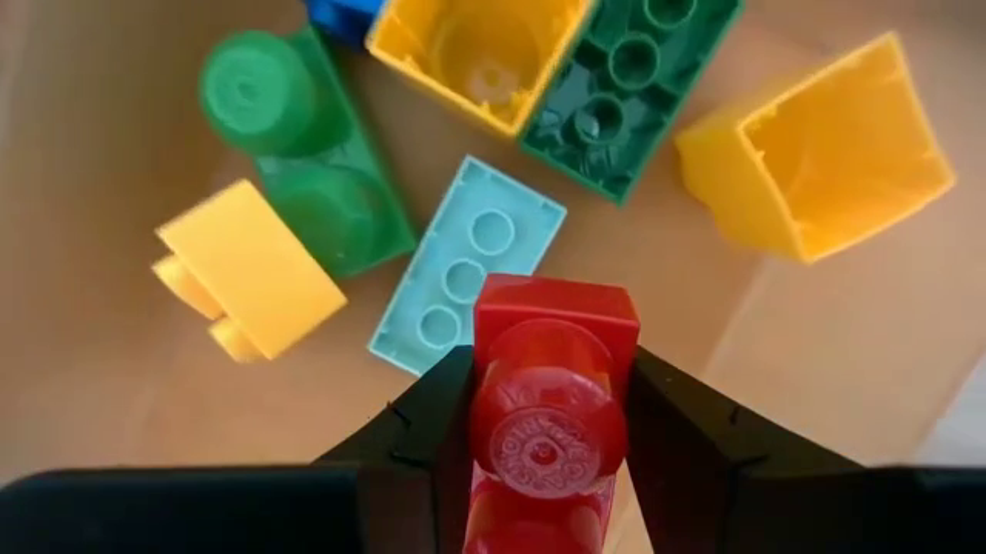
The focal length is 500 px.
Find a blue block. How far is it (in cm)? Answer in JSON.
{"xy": [495, 225], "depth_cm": 13.9}
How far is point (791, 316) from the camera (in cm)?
15.7
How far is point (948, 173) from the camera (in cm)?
9.0
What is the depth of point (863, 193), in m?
0.098
